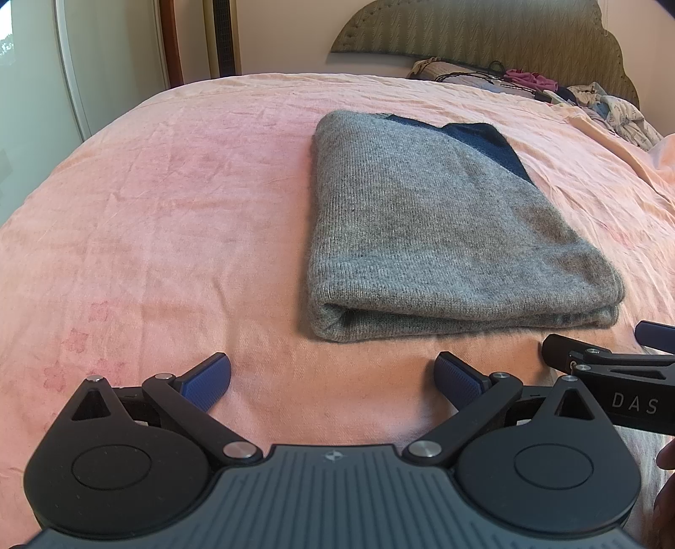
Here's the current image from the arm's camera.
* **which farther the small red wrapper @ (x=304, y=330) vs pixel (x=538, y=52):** not in this picture
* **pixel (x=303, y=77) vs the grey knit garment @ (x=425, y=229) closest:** the grey knit garment @ (x=425, y=229)
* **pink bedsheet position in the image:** (x=168, y=212)
